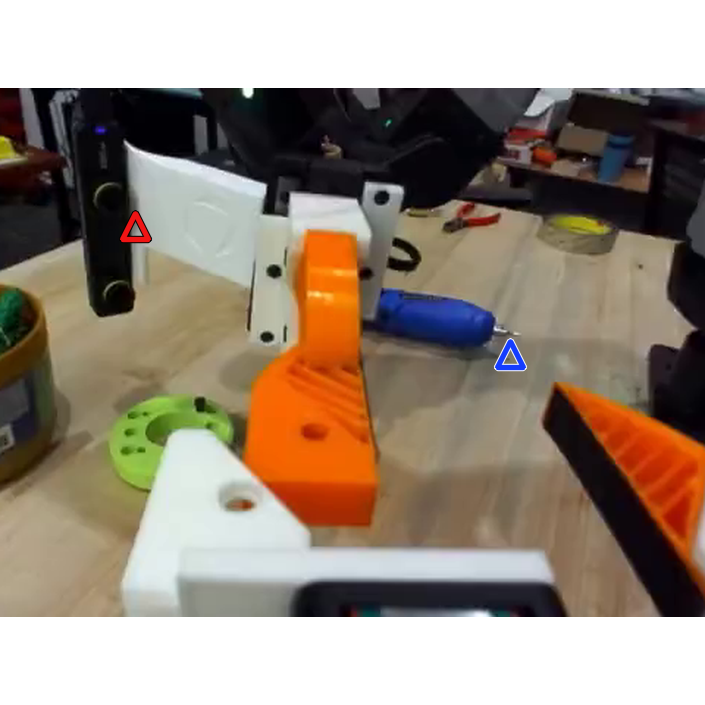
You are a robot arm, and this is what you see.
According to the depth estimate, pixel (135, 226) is 12.3 inches from the camera.
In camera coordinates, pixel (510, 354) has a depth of 21.6 inches.
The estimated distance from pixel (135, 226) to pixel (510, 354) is 14.9 inches.
